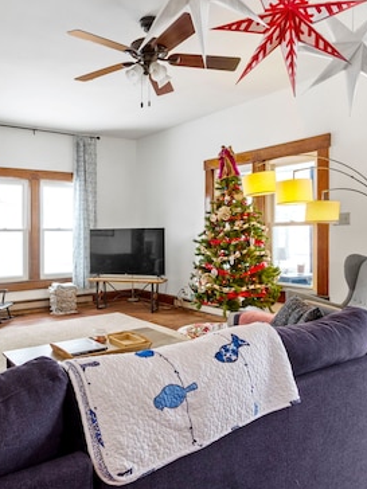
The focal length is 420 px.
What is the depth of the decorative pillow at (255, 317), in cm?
240.4
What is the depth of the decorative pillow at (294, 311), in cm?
201.9
